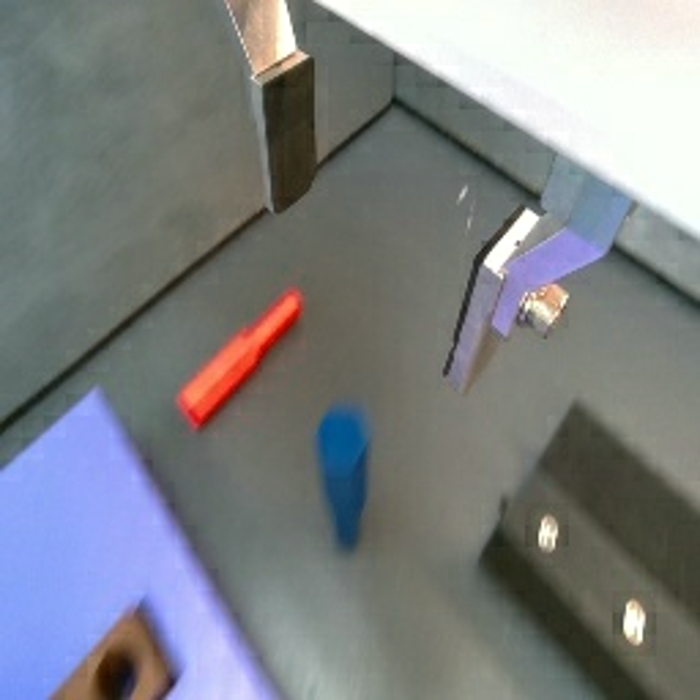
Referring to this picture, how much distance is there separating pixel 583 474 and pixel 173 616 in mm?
230

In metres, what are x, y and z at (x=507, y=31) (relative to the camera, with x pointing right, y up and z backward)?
(0.027, 0.039, -0.069)

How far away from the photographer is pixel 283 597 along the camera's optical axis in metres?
0.246

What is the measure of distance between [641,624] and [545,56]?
0.243 m

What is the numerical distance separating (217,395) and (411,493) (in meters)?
0.138

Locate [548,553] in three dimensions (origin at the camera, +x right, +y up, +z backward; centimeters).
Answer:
(11.9, -8.7, -24.4)

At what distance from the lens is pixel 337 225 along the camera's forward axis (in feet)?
1.246

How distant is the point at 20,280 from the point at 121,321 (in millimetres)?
67

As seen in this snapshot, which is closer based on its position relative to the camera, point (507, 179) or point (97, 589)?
point (97, 589)

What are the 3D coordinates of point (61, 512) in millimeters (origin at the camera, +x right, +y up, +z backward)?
(-143, -61, -217)

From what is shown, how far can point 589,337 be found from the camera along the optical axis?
31.7 centimetres

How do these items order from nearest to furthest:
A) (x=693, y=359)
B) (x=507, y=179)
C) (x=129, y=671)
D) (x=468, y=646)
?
1. (x=129, y=671)
2. (x=468, y=646)
3. (x=693, y=359)
4. (x=507, y=179)

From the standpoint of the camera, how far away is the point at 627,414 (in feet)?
0.944

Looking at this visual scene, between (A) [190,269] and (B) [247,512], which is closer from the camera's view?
(B) [247,512]

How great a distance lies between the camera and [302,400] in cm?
30.3

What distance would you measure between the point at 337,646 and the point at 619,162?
8.91 inches

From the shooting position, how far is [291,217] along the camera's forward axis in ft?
1.270

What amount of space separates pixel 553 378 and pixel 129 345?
0.316 m

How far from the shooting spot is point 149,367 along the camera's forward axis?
32.0 cm

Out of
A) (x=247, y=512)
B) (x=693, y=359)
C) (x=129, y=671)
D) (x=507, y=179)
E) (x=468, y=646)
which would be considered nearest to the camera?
(x=129, y=671)

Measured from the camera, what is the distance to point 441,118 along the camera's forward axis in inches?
16.89

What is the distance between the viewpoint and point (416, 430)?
289 mm

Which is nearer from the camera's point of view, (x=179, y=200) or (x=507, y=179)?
(x=179, y=200)
